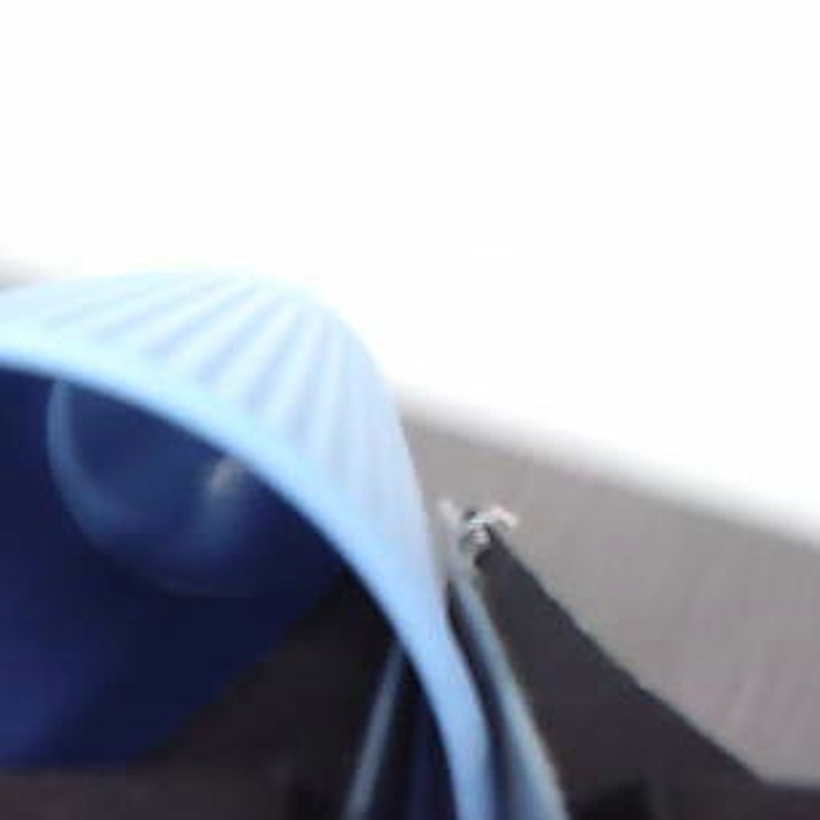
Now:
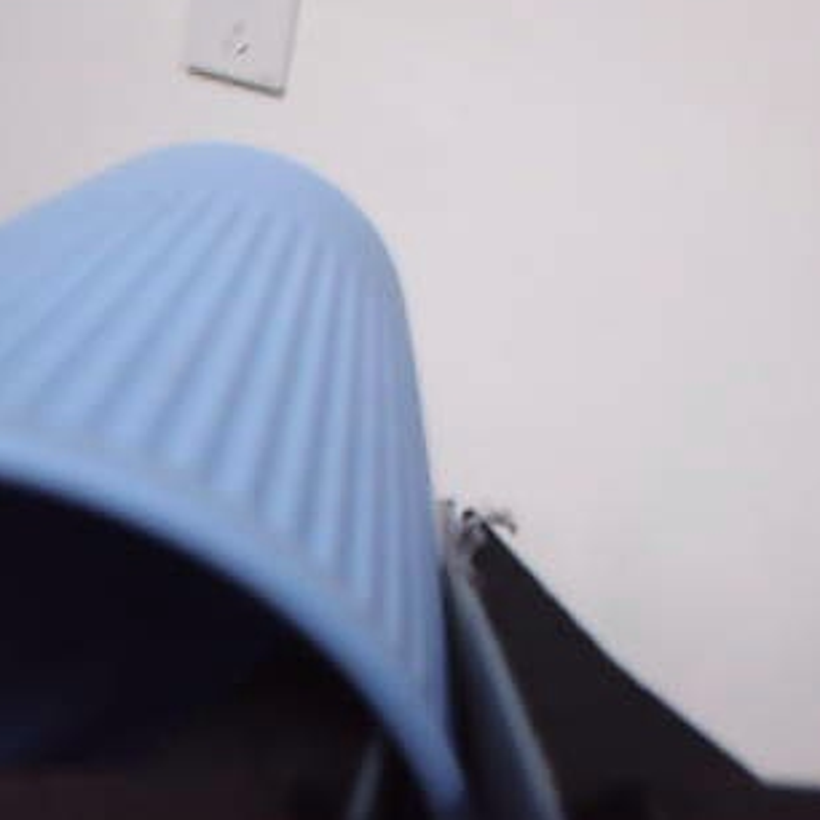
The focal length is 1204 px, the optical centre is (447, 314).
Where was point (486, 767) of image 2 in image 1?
on the gripper
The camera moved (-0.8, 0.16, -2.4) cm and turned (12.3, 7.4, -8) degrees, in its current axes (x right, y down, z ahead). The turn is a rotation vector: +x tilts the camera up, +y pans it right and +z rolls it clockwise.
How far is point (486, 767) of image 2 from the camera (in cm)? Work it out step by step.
Same point in image 1: it moves with the camera, so can't triangulate
Estimated depth ≈ 9.6 cm
